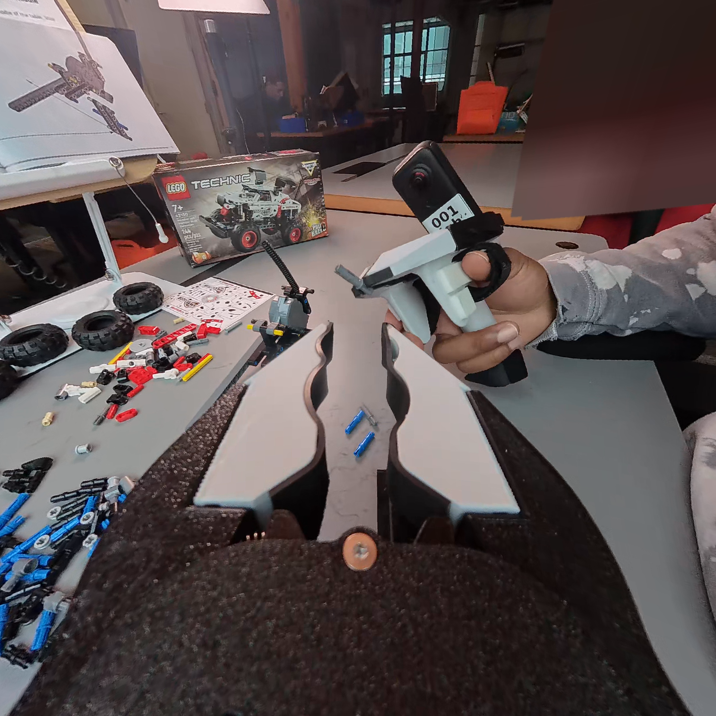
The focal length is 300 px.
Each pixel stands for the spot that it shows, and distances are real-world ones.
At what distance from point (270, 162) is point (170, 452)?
1.798ft

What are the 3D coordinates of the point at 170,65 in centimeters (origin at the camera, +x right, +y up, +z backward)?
(-207.8, 323.8, -332.5)

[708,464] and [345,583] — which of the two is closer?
[345,583]

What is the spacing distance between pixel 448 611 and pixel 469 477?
28 mm

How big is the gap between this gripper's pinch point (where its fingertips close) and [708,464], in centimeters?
25.2

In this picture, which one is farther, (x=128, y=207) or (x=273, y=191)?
(x=128, y=207)

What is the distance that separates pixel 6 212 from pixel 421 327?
1912 mm

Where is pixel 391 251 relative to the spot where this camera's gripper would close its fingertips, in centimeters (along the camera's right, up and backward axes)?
(1.9, 4.6, -1.7)

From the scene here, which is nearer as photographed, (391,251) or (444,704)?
(444,704)

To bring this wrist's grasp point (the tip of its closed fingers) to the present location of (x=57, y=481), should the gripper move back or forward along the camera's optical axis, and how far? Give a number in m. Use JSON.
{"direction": "forward", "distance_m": 0.071}

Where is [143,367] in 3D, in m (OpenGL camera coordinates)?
(-0.228, -0.010, -0.319)

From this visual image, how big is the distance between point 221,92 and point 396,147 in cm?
105.3

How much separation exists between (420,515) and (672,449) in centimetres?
27.3

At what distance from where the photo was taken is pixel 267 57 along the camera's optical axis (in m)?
2.670

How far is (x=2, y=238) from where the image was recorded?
128.2 cm

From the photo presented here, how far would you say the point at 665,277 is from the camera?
25.8 cm

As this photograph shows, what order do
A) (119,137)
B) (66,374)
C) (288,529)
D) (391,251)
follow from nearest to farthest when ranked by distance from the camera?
1. (288,529)
2. (391,251)
3. (66,374)
4. (119,137)

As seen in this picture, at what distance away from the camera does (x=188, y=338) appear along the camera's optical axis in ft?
1.141

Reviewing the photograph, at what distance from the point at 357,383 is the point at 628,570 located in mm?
219

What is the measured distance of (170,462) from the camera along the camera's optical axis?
0.071 metres

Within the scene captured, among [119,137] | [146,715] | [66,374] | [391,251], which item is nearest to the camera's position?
[146,715]

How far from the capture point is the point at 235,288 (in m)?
0.452

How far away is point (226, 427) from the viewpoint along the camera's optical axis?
3.17 inches

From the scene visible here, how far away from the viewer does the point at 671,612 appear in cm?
15.6

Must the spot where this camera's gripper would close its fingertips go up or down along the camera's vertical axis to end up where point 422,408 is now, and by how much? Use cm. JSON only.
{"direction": "down", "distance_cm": 2.9}

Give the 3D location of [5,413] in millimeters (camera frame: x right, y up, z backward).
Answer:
(-325, -51, -277)

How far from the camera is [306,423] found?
0.269 feet
